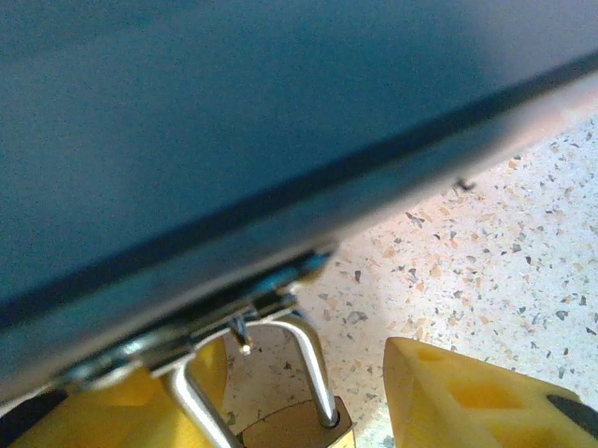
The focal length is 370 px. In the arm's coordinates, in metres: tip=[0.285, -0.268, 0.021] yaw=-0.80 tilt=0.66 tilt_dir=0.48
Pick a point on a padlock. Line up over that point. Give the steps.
Padlock: at (291, 427)
Where the gripper would land: (303, 357)
Offset right in the image ~ -0.005 m
Offset up in the image ~ -0.014 m
Image right, in the arm's axes = (cos(yaw), sin(yaw)) = (cos(-0.80), sin(-0.80)) = (0.697, -0.717)
Image up, in the arm's axes = (-sin(yaw), cos(yaw)) = (0.717, 0.697)
Move = offset right * image right + offset up * image up = -0.005 * (0.697, -0.717) + (-0.014) * (0.717, 0.697) = (-0.014, -0.006) m
Goal = tip + move = (0.285, -0.268) + (-0.014, -0.006) = (0.271, -0.274) m
Length of the move = sqrt((-0.014)**2 + (-0.006)**2) = 0.015 m
Lined up already (within 0.02 m)? 0.015 < 0.02, so yes
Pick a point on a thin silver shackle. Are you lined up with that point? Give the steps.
Thin silver shackle: at (316, 371)
Where the gripper would land: (303, 357)
Offset right in the image ~ -0.005 m, after correcting for the viewing angle (in raw pixels, the point is right of the landing spot)
Offset up in the image ~ 0.003 m
Image right, in the arm's axes = (cos(yaw), sin(yaw)) = (cos(-0.80), sin(-0.80)) = (0.697, -0.717)
Image up, in the arm's axes = (-sin(yaw), cos(yaw)) = (0.717, 0.697)
Move = offset right * image right + offset up * image up = -0.005 * (0.697, -0.717) + 0.003 * (0.717, 0.697) = (-0.001, 0.006) m
Goal = tip + move = (0.285, -0.268) + (-0.001, 0.006) = (0.284, -0.262) m
Length of the move = sqrt((-0.001)**2 + 0.006**2) = 0.006 m
Lined up (within 0.02 m)? 0.006 < 0.02, so yes
